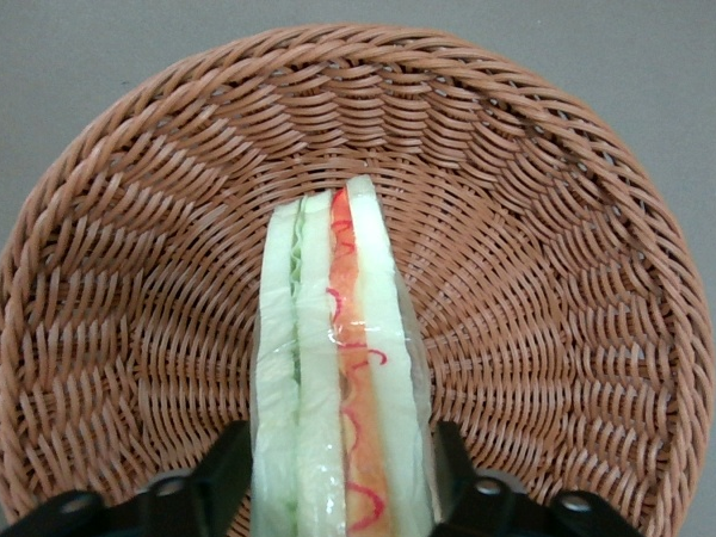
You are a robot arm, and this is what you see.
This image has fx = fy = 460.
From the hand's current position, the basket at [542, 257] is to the right.
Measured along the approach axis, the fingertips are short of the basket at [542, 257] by 0.070 metres.
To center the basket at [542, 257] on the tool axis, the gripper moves 0.091 metres to the right and 0.059 metres up.
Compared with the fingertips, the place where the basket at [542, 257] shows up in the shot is higher.
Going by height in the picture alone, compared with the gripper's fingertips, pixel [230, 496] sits lower.
